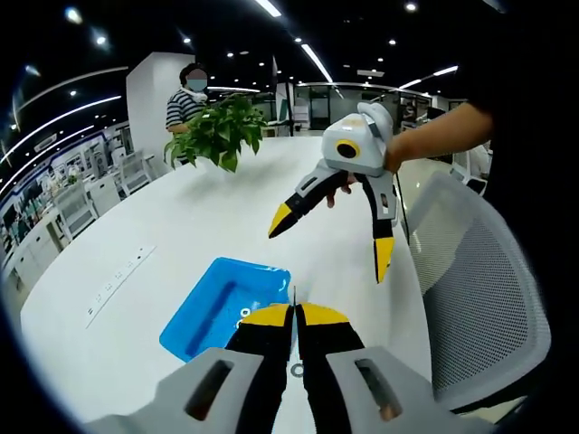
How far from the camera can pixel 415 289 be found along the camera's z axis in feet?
0.835

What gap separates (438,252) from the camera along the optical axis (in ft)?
0.962

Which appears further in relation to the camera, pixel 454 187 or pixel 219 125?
pixel 219 125

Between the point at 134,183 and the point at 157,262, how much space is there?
2.497 m

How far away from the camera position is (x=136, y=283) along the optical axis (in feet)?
0.913

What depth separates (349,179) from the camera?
0.855 feet

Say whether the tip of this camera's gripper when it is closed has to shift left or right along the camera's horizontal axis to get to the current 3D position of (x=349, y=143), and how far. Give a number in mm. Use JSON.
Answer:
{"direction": "right", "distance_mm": 56}

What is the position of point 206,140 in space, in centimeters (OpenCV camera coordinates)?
(-29.1, -26.0, 55.5)

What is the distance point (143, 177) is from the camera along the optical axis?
6.718ft

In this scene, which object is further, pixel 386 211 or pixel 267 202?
pixel 267 202

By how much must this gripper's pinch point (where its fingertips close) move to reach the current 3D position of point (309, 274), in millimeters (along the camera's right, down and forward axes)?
(24, 36, 196)

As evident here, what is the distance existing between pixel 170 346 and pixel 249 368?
19.6 cm

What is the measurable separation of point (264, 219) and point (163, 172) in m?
2.930

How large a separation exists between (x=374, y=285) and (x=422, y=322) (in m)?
0.105

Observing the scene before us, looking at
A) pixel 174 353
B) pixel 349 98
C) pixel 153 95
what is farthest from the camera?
pixel 349 98

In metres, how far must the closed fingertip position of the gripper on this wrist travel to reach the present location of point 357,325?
0.162

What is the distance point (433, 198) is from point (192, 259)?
541 mm

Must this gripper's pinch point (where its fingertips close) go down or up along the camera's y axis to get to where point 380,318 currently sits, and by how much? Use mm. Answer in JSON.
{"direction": "down", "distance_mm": 84}

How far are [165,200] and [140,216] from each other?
12.8cm

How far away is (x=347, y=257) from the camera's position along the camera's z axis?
0.341 metres

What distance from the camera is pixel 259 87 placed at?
464.9cm

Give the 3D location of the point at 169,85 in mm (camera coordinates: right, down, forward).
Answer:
(-2080, -2228, 2104)

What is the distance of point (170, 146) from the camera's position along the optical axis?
0.550 m

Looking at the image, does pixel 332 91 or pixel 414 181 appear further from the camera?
pixel 332 91

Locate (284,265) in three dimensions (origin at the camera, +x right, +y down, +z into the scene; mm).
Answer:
(-16, 84, 333)

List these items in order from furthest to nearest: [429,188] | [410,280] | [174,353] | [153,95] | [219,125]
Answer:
[153,95]
[219,125]
[429,188]
[410,280]
[174,353]

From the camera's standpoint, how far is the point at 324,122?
18.621 feet
